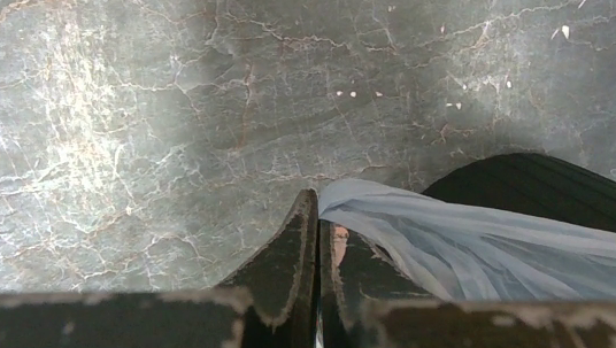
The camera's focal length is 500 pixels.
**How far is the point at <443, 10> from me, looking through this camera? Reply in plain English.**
Seen from the camera, the point at <443, 10> lies at a depth of 238 millimetres.

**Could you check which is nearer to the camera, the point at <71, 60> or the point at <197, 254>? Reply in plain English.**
Checking the point at <71, 60> against the point at <197, 254>, the one with less depth is the point at <71, 60>.

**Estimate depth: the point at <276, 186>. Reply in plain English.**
The point at <276, 186> is at a depth of 255 millimetres.

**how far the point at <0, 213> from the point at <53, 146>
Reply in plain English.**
The distance separating the point at <0, 213> and the point at <53, 146> is roughly 40 millimetres.

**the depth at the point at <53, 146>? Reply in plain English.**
The point at <53, 146> sits 221 millimetres from the camera.

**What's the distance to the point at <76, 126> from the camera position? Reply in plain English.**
The camera sees the point at <76, 126> at a depth of 220 millimetres.

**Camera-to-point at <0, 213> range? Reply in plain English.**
Along the camera's viewing axis, the point at <0, 213> is 228 millimetres out.

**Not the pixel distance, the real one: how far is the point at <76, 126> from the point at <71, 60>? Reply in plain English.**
The point at <76, 126> and the point at <71, 60> sit about 30 millimetres from each other.

